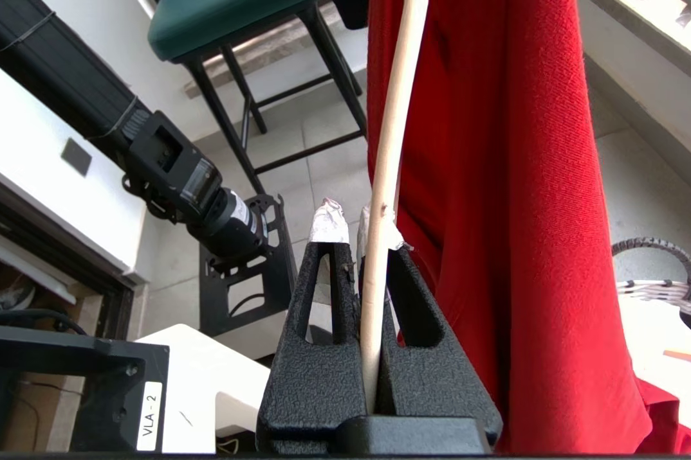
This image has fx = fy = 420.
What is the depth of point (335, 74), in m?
1.055
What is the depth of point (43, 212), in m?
1.133
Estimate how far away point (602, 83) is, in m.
1.098
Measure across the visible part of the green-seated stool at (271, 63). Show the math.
True span ≈ 37.3 cm
Endpoints: (206, 100), (329, 31)
Span in the image = sqrt((329 - 206)^2 + (100 - 31)^2) = 141 px
